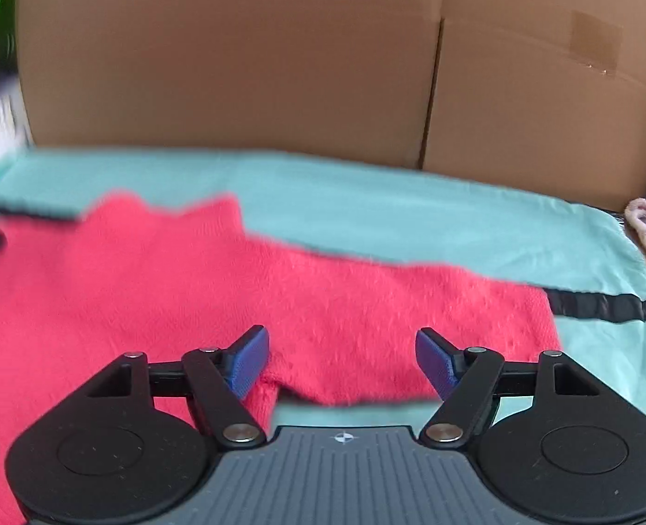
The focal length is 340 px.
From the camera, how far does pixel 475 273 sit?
0.780 ft

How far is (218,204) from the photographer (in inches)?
10.44

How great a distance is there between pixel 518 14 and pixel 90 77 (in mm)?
516

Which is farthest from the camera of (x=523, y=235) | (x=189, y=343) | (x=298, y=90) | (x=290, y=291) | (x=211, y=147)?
(x=211, y=147)

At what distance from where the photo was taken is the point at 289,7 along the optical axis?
0.268 meters

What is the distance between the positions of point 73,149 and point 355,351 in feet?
1.719

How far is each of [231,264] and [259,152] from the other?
0.201 meters

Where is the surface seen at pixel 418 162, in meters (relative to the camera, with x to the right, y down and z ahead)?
(0.102, -0.108, 0.352)

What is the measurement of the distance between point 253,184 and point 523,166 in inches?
11.32

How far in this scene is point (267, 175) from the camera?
0.333m

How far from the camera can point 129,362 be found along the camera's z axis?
0.082 metres

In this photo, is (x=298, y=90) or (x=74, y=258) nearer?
(x=74, y=258)

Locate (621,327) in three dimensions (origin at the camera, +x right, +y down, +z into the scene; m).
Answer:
(0.223, 0.052, 0.185)

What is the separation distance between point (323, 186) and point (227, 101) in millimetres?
151

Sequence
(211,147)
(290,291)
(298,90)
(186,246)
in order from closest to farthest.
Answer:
(290,291)
(186,246)
(298,90)
(211,147)

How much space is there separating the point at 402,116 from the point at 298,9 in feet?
0.500

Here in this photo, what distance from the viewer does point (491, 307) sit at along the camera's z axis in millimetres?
199

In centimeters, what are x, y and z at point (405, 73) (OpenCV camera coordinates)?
(7.7, -18.2, 29.1)

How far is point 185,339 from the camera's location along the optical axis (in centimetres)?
16.9

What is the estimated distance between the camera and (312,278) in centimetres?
20.9

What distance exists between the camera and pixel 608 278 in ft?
0.747

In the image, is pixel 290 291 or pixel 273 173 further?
pixel 273 173

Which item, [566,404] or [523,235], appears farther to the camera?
[523,235]
